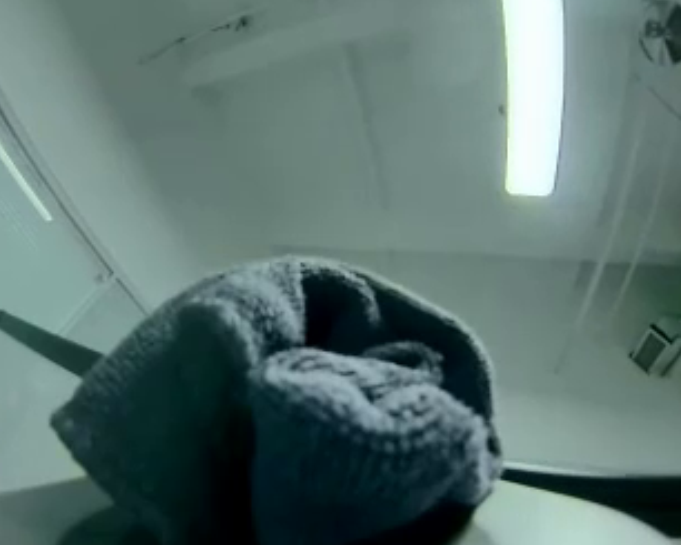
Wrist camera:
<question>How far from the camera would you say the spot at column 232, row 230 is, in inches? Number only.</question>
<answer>99.7</answer>
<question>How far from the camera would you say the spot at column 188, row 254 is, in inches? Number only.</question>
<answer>83.7</answer>
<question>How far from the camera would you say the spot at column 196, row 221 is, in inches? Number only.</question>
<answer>85.8</answer>
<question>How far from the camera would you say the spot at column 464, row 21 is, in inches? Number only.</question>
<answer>58.1</answer>
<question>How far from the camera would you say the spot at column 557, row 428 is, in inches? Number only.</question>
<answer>71.7</answer>
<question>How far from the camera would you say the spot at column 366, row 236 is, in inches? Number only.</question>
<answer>107.2</answer>
